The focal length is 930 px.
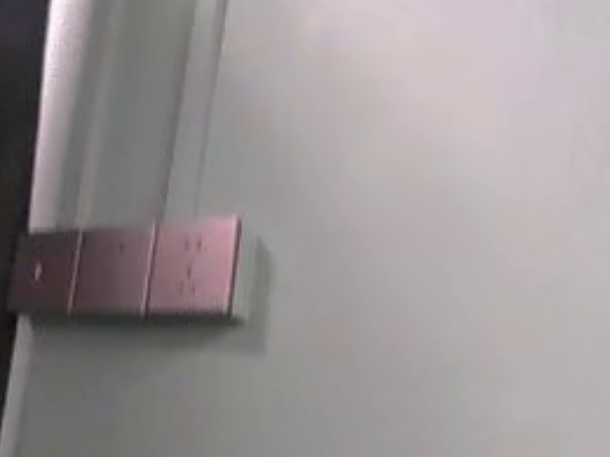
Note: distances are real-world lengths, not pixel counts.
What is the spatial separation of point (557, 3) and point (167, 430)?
50.1 centimetres

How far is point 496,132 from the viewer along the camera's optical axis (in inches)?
31.42

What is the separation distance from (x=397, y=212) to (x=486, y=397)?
0.578 ft

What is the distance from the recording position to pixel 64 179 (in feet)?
3.157

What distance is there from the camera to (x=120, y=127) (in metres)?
0.971

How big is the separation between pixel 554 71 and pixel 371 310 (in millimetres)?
246

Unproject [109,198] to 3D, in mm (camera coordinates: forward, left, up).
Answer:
(942, 203, 31)

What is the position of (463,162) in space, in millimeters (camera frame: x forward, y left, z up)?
(801, -130, 54)

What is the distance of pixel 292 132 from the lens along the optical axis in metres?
0.879

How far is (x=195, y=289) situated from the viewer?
81.9cm

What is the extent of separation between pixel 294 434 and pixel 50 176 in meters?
0.392

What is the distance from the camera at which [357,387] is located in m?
0.775

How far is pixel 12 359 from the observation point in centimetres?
91.4

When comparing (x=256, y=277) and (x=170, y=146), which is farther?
(x=170, y=146)

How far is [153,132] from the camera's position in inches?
37.42

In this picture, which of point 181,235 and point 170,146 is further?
point 170,146

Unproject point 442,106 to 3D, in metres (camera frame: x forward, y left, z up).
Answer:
(0.825, -0.116, 0.104)

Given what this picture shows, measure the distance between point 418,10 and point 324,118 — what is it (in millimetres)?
126

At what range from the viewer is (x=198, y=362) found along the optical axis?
0.842 meters

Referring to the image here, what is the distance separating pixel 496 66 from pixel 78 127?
440 mm
